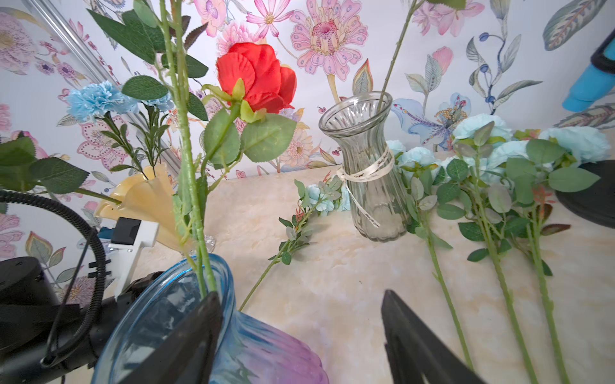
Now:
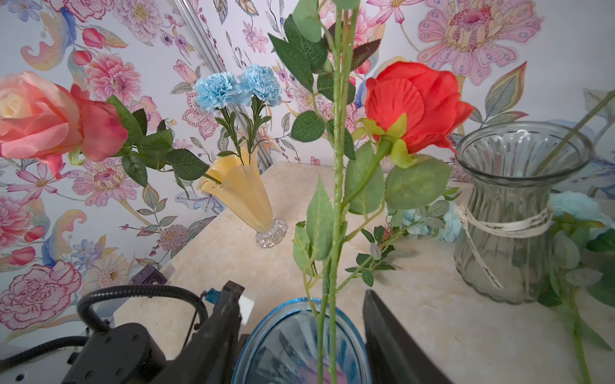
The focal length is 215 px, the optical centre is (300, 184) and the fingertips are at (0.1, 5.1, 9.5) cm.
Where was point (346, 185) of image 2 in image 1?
[206, 145]
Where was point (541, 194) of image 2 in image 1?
[376, 139]
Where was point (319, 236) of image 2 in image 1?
[183, 190]
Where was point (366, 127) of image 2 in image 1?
[214, 94]
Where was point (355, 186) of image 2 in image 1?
[214, 144]
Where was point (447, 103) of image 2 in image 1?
[273, 68]
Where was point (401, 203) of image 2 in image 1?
[261, 156]
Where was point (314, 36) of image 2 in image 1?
[152, 23]
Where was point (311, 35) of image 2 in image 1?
[150, 22]
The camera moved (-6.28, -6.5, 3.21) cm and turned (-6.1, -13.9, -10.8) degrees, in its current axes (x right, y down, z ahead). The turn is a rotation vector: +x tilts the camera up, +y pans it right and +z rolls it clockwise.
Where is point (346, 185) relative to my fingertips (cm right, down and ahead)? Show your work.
In image 1: (206, 145)
Lens distortion: small
Without the rotation = (206, 145) rotated by (6.1, 13.9, 10.8) degrees = (272, 113)
Parallax in x = 272 - 346 = -74 px
Pixels from centre = 272 - 300 = -28 px
Depth = (focal length × move right - pixels from centre × move ahead) / parallax = (215 × (-6.28) - (-28) × 3.21) / (-74) = (-1350.2 - (-89.88)) / (-74) = -1260.32 / (-74) = 17.0 cm
Right of the camera = (x - centre x) × depth / focal length = (346 - 300) × 17.0 / 215 = 3.6 cm
Down from the camera = (y - centre y) × depth / focal length = (185 - 184) × 17.0 / 215 = 0.1 cm
Offset = (right, down, depth) - fingertips = (3.6, 0.1, 17.0) - (0.1, 5.1, 9.5) = (3.5, -5.0, 7.5) cm
Is that point where the fingertips would close? no
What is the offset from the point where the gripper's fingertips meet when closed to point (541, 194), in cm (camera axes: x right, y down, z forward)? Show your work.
In image 1: (376, 139)
Lens distortion: small
Without the rotation = (376, 139) rotated by (6.1, 13.9, 10.8) degrees = (456, 130)
Parallax in x = 456 - 541 = -85 px
Pixels from centre = 456 - 300 = 156 px
Depth = (focal length × move right - pixels from centre × move ahead) / parallax = (215 × (-6.28) - 156 × 3.21) / (-85) = (-1350.2 - 500.76) / (-85) = -1850.96 / (-85) = 21.8 cm
Right of the camera = (x - centre x) × depth / focal length = (541 - 300) × 21.8 / 215 = 24.4 cm
Down from the camera = (y - centre y) × depth / focal length = (194 - 184) × 21.8 / 215 = 1.0 cm
Offset = (right, down, depth) - fingertips = (24.4, 1.0, 21.8) - (0.1, 5.1, 9.5) = (24.3, -4.1, 12.3) cm
Is that point where the fingertips would close? no
